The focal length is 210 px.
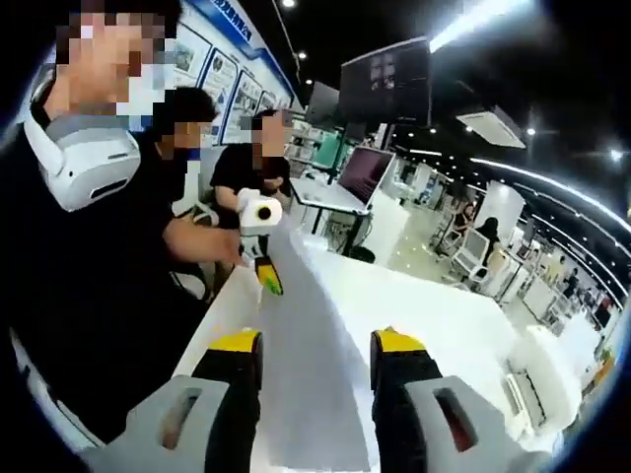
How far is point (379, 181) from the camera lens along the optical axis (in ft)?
2.32

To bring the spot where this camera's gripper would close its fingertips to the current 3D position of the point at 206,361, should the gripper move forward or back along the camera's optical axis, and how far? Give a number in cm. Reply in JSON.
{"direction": "back", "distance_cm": 6.0}

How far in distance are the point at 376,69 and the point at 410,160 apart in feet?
16.59

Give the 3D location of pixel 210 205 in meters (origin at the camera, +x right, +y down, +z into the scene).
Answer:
(-0.665, -0.214, 1.178)

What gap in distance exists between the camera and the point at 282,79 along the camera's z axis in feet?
10.81

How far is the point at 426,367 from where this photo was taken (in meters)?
0.07

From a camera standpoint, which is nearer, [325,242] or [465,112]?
[325,242]

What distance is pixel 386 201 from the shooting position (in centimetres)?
227.5

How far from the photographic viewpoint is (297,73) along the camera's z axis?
3.59m

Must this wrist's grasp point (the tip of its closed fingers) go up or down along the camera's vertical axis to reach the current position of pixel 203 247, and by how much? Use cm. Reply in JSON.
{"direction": "up", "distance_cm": 3.6}

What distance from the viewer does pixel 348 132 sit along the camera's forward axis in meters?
1.53

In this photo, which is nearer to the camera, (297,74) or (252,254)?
(252,254)

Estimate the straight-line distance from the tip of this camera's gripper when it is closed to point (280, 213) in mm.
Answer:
246

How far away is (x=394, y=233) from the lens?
2.11 m

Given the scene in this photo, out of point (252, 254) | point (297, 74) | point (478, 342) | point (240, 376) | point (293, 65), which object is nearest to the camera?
point (240, 376)

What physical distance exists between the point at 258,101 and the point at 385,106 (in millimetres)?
3049

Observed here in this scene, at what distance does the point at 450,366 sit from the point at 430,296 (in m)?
0.31

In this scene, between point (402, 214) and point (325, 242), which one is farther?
point (402, 214)

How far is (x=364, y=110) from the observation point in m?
0.77

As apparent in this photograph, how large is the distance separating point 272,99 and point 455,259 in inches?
166.89

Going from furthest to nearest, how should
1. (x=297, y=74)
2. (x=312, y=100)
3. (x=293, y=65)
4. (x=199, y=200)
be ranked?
(x=297, y=74) > (x=293, y=65) > (x=312, y=100) > (x=199, y=200)

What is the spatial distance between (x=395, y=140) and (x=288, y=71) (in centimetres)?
323.7

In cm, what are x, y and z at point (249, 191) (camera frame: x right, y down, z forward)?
(-11.8, -8.5, 35.0)

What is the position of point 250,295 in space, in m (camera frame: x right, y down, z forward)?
(-0.137, 0.117, 0.411)

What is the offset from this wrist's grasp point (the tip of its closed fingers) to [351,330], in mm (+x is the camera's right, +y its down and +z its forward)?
(64, 139, 280)

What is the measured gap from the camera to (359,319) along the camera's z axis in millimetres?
445

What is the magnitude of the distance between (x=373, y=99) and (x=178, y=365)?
1001mm
